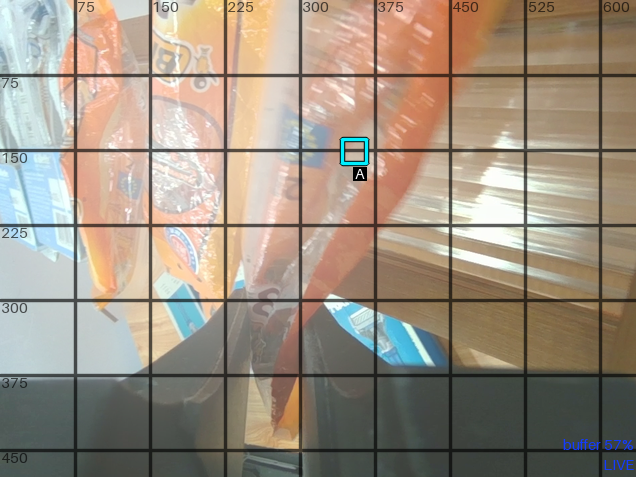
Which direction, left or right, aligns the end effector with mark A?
right
